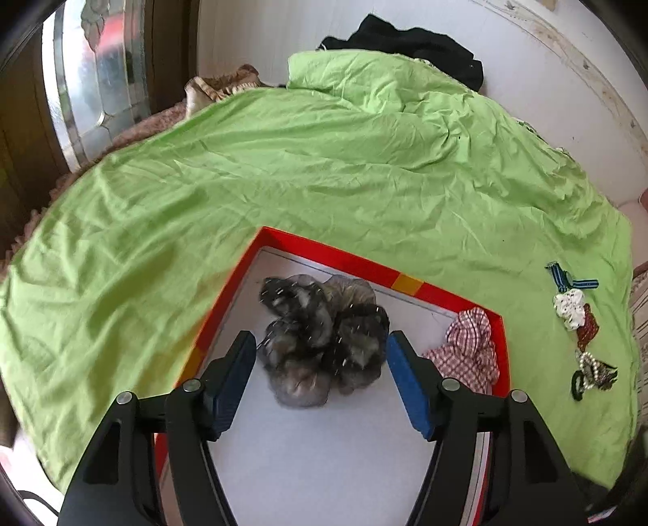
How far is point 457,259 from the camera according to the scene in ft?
0.924

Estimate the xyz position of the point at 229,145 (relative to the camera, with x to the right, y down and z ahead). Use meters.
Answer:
(-0.135, -0.182, 0.312)

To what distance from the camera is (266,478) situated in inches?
4.70

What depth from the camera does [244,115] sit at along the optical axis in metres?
0.345

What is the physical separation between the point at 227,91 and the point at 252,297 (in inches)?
18.79

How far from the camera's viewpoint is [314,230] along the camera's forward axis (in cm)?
24.8

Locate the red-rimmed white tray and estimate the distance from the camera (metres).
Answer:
(357,265), 0.221 metres

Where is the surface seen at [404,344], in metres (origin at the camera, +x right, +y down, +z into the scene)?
(0.035, 0.032, 0.099)

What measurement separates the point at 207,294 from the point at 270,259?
63mm

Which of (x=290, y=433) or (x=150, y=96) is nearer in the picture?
(x=290, y=433)

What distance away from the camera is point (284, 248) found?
223mm

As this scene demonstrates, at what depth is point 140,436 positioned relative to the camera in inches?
1.99

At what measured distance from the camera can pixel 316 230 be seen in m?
0.248

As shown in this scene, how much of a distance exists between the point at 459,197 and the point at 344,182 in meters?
0.219

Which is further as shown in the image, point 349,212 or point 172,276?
point 349,212

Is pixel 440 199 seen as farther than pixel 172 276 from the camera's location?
Yes

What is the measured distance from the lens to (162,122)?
359 millimetres

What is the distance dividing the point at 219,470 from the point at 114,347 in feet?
0.387

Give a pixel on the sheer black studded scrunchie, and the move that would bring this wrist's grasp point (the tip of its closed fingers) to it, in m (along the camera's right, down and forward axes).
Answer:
[321,343], offset (0.000, 0.010, 0.017)
